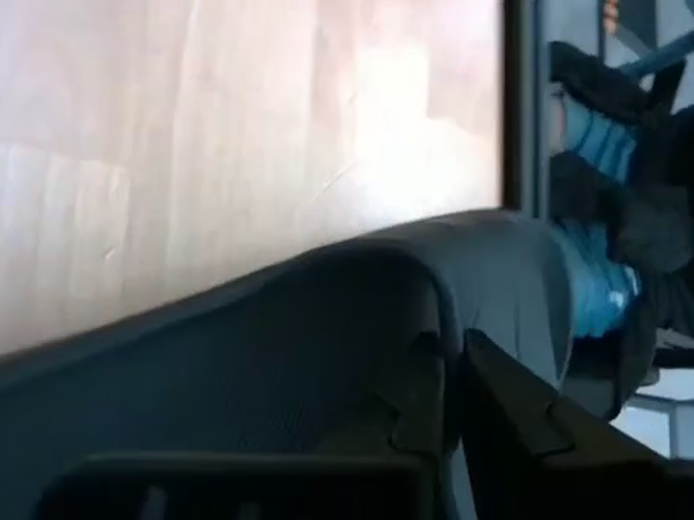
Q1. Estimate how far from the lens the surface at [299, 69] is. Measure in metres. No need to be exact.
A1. 0.14

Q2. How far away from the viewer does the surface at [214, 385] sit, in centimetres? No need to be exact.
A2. 12

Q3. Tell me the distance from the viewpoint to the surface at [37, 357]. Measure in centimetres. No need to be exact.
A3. 10

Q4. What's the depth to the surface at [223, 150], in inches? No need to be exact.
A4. 5

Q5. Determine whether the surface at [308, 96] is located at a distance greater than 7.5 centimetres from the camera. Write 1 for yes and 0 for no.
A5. 1

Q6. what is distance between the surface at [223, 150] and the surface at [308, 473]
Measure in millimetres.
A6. 108

